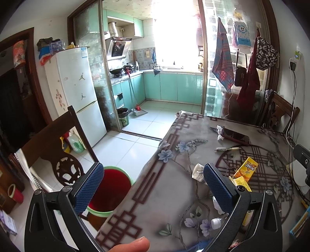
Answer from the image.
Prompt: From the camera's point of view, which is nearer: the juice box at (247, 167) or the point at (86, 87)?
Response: juice box at (247, 167)

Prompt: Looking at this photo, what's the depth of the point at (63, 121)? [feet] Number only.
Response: 1.5

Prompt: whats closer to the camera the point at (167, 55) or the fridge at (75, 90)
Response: fridge at (75, 90)

